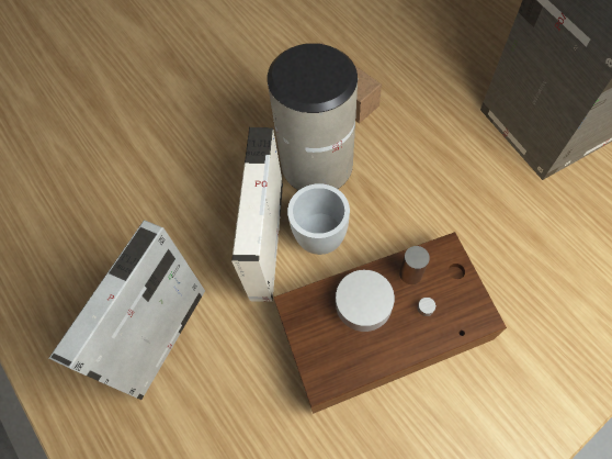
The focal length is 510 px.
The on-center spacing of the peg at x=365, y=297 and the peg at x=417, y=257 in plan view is 44 mm.
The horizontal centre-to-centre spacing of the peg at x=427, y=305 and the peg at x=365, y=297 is 46 mm.
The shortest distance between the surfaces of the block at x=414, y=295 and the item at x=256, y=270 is 9 mm.
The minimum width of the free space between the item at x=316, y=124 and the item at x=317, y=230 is 11 mm.
